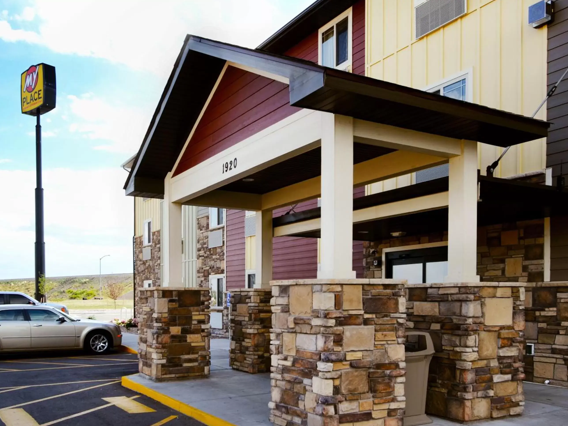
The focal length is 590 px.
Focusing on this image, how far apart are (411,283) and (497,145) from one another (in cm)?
463

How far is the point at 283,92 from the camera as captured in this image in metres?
8.45

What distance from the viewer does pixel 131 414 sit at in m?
8.93

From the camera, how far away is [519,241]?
11378 mm

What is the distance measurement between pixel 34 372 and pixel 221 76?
813 centimetres

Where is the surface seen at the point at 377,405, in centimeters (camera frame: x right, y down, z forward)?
(108, 225, 692)

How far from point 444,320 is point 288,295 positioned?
90.8 inches

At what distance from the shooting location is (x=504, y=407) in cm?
805

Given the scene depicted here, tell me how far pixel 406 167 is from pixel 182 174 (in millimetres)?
4772

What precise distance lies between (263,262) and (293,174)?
302 centimetres

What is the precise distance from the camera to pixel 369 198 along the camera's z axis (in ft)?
37.9

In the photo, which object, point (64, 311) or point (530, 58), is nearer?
point (530, 58)

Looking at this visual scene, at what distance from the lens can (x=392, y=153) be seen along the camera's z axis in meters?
9.57

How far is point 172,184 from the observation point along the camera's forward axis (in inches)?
487

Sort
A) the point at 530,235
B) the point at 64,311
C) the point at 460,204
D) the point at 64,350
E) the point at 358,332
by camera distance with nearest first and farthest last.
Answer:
the point at 358,332
the point at 460,204
the point at 530,235
the point at 64,350
the point at 64,311

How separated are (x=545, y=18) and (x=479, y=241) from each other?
4393 mm

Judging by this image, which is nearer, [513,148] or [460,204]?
[460,204]

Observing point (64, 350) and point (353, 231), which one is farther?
point (64, 350)

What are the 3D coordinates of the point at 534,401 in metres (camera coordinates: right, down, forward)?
(3.82, 2.86, 9.07)

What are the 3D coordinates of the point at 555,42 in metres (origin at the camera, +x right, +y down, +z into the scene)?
(4.96, -3.13, 10.91)

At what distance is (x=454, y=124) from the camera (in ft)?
25.7

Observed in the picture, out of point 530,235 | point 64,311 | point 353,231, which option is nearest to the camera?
point 530,235

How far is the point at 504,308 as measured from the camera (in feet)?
26.9
